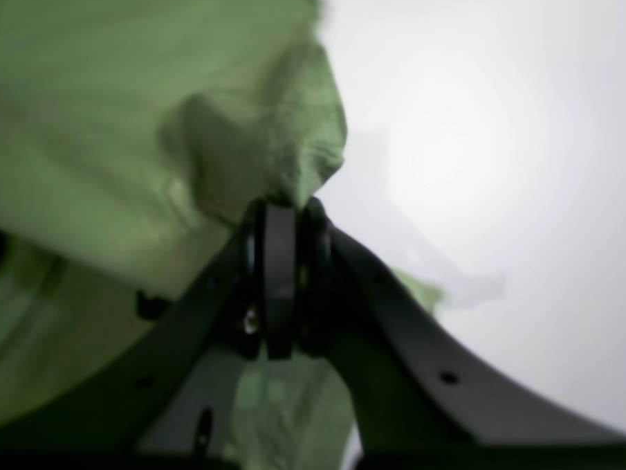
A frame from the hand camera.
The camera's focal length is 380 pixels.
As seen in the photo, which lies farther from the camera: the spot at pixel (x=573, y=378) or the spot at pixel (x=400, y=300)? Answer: spot at pixel (x=573, y=378)
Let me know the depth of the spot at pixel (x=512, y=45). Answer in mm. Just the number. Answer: 237
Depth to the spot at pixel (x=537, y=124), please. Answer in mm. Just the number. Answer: 238
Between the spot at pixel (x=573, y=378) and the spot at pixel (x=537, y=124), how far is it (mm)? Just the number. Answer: 157
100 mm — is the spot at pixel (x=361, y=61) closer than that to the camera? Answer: nope
